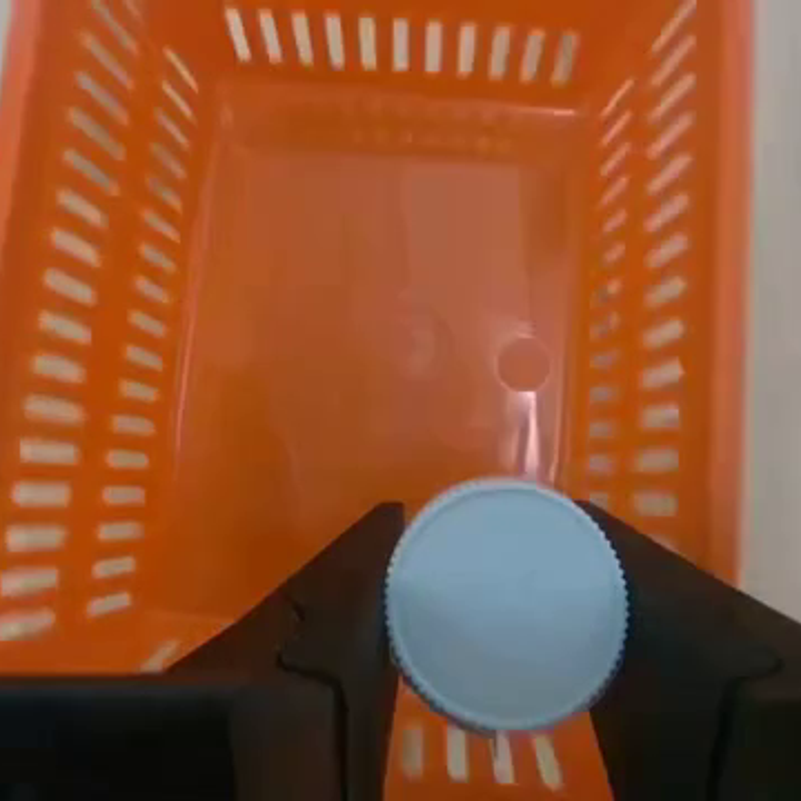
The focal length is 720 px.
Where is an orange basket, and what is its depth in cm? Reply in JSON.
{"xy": [354, 288], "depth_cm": 16.1}
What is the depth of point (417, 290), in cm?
16.1
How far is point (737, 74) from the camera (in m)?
0.111
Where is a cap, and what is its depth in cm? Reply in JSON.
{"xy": [508, 599], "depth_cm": 8.1}
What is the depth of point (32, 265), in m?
0.112
